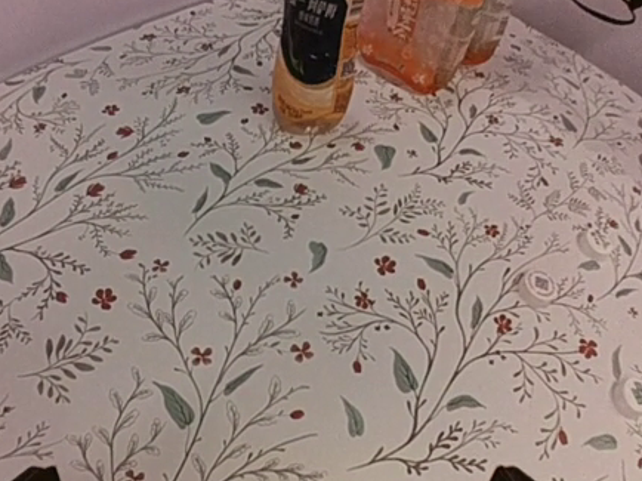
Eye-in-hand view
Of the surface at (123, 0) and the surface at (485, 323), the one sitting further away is the surface at (123, 0).
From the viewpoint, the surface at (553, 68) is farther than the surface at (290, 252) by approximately 10 inches.
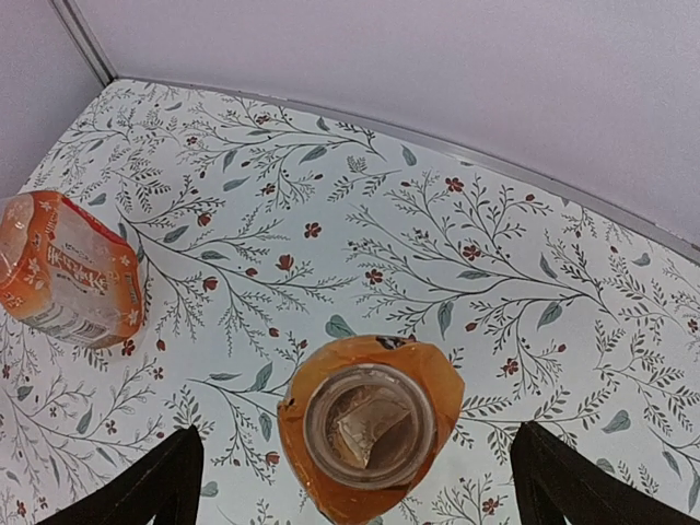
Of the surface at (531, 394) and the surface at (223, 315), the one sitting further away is the surface at (223, 315).
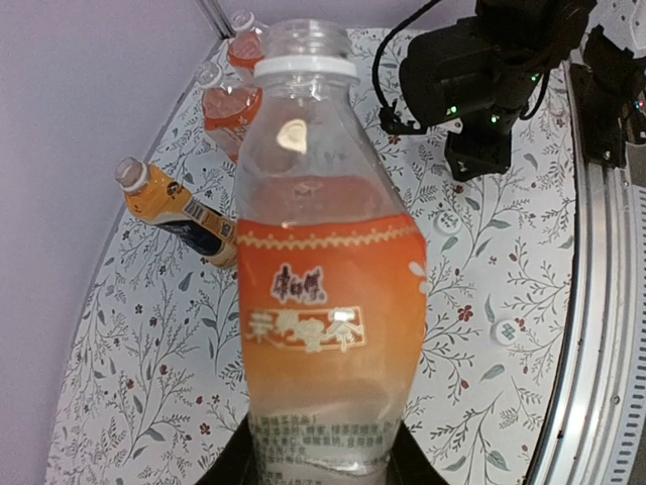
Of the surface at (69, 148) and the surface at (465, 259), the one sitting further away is the surface at (69, 148).
